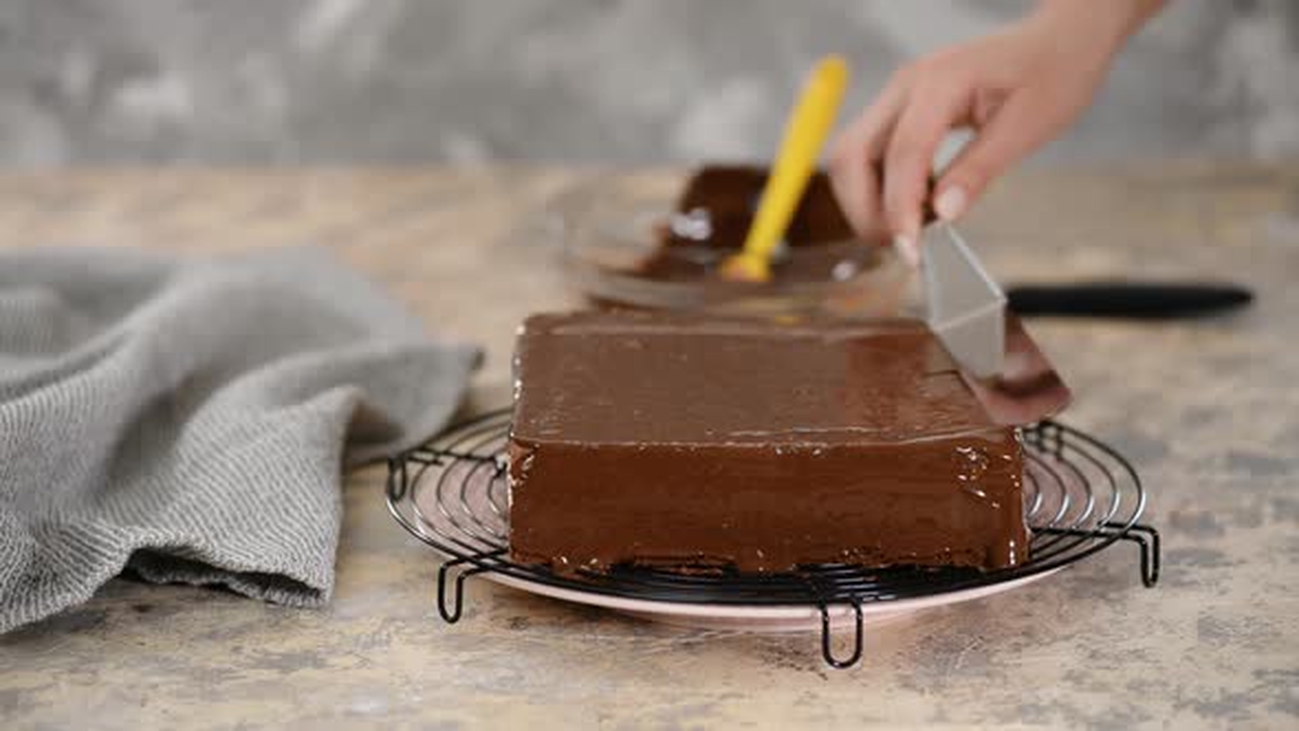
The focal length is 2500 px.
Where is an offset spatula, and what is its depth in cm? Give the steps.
Position in the image: (985, 333)
Endpoints: (925, 227), (1038, 419)
Apparent size = √((1038 - 925)² + (419 - 227)²) = 223 px
Actual size ≈ 9.6 cm
Distance from the camera = focal length · actual size / apparent size = 2500 · 9.6 / 223 = 107.6 cm
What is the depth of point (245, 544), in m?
1.01
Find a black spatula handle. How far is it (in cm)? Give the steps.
Position in the image: (1126, 300)
Endpoints: (1011, 300), (1251, 298)
Apparent size = √((1251 - 1011)² + (300 - 298)²) = 240 px
Actual size ≈ 12.7 cm
Distance from the camera = focal length · actual size / apparent size = 2500 · 12.7 / 240 = 132.3 cm
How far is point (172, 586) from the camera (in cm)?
102.0
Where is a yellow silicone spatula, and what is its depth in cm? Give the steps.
Position in the image: (791, 170)
Endpoints: (743, 280), (837, 56)
Apparent size = √((837 - 743)² + (280 - 56)²) = 243 px
Actual size ≈ 12.5 cm
Distance from the camera = focal length · actual size / apparent size = 2500 · 12.5 / 243 = 128.6 cm
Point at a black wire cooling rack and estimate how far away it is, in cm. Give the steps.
Position in the image: (474, 531)
Endpoints: (401, 525), (1154, 531)
Apparent size = √((1154 - 401)² + (531 - 525)²) = 753 px
Actual size ≈ 31.2 cm
Distance from the camera = focal length · actual size / apparent size = 2500 · 31.2 / 753 = 103.6 cm
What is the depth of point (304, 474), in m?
1.06
